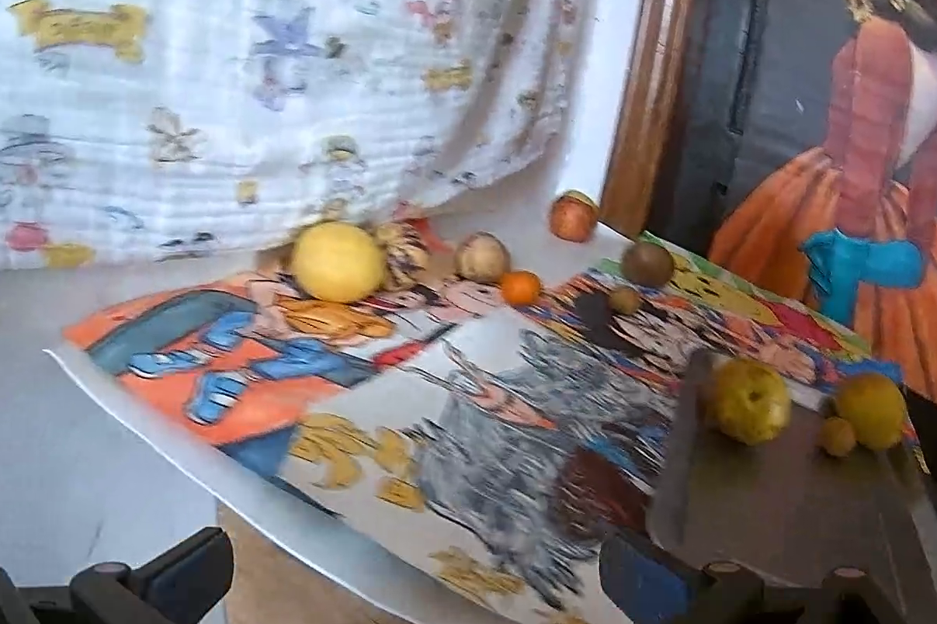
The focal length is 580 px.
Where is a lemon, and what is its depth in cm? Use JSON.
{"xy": [335, 259], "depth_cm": 36.6}
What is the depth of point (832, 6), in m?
0.620
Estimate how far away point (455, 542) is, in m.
0.189
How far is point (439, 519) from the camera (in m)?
0.199
